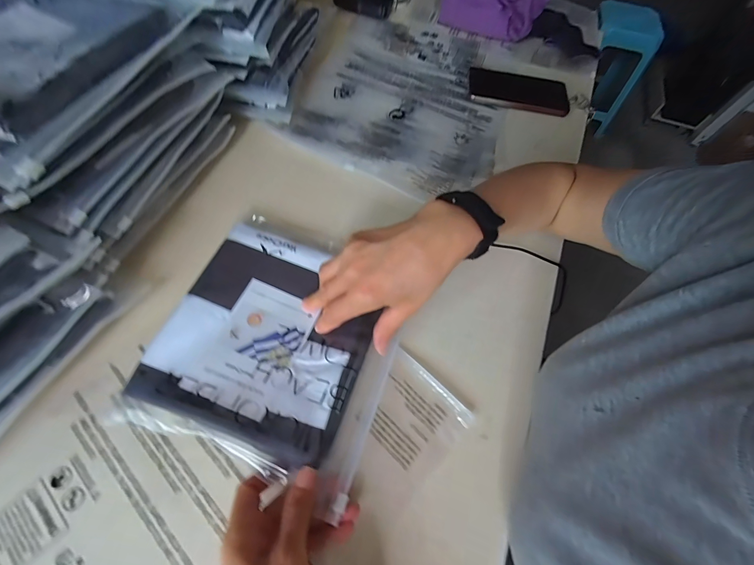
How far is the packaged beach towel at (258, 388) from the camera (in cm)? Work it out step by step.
Edges: (143, 353), (359, 464)
True span across the view ≈ 23.8 cm
Span in pixels = √((359 - 143)² + (464 - 353)²) = 243 px
Focal length ≈ 320 px
Depth = focal length × true span / span in pixels = 320 × 23.8 / 243 = 31.3 cm
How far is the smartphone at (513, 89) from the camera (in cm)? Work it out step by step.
Edges: (468, 84), (569, 101)
True span across the view ≈ 16.6 cm
Span in pixels = √((569 - 468)² + (101 - 84)²) = 102 px
Depth = focal length × true span / span in pixels = 320 × 16.6 / 102 = 52.1 cm
